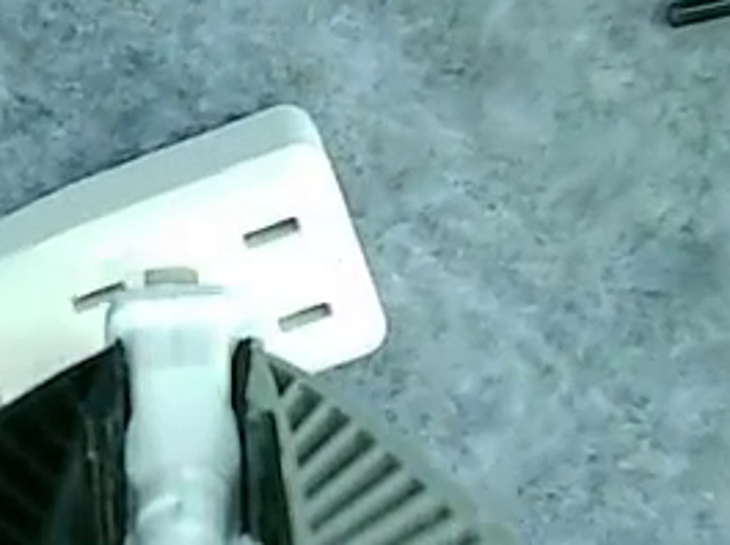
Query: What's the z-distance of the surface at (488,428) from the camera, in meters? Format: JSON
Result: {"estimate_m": 0.187}
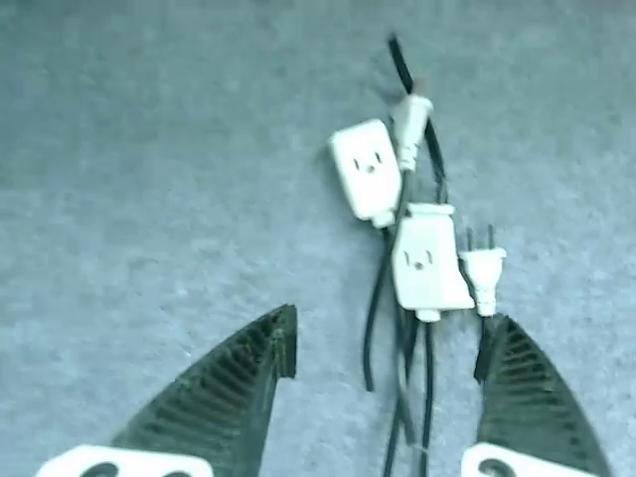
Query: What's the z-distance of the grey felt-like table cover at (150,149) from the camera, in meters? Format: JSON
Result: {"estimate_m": 0.247}
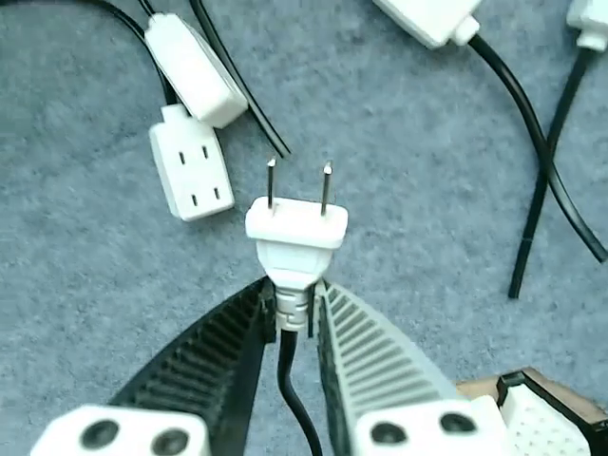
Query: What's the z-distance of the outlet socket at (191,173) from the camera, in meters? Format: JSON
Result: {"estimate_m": 0.206}
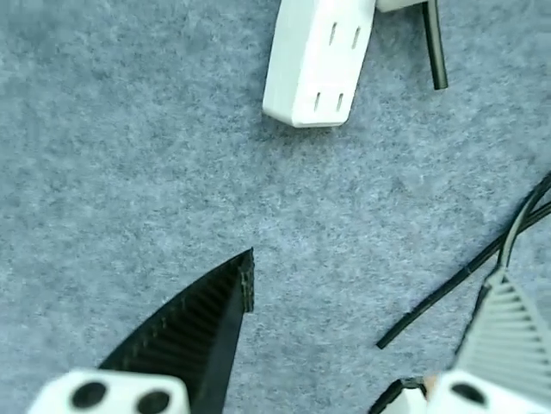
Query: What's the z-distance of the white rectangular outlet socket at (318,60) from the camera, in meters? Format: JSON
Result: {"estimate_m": 0.123}
